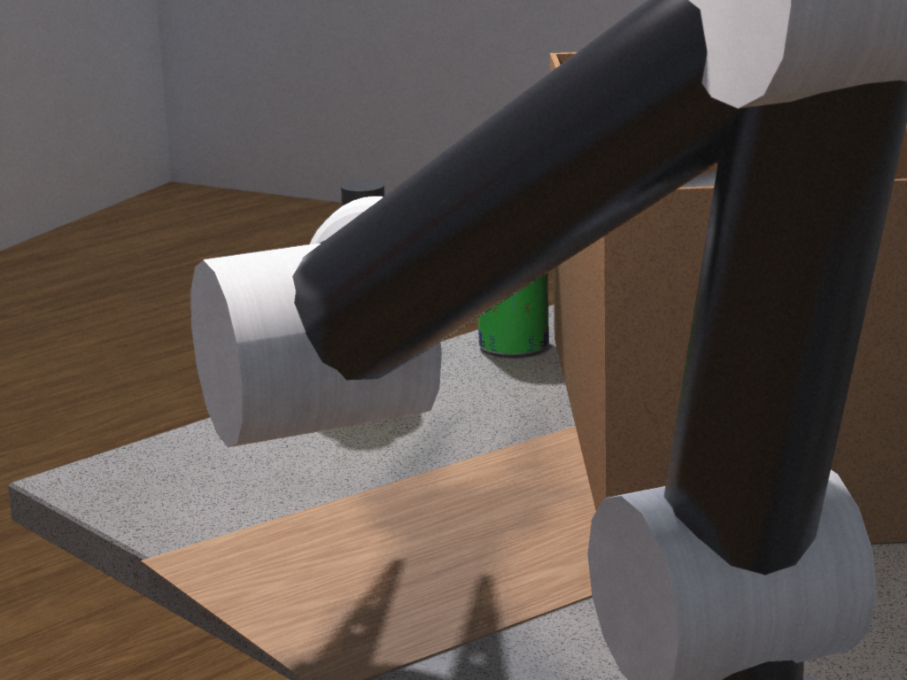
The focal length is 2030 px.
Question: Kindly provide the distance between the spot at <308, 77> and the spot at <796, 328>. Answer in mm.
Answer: Approx. 4276 mm.

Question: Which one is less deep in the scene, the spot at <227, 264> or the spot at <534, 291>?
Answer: The spot at <227, 264>.

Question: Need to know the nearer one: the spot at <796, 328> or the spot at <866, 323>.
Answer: The spot at <796, 328>.

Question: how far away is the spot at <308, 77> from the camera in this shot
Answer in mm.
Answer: Approx. 5009 mm.

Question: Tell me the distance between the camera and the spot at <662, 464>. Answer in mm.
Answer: Approx. 1175 mm.

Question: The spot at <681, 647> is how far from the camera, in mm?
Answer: Approx. 874 mm.

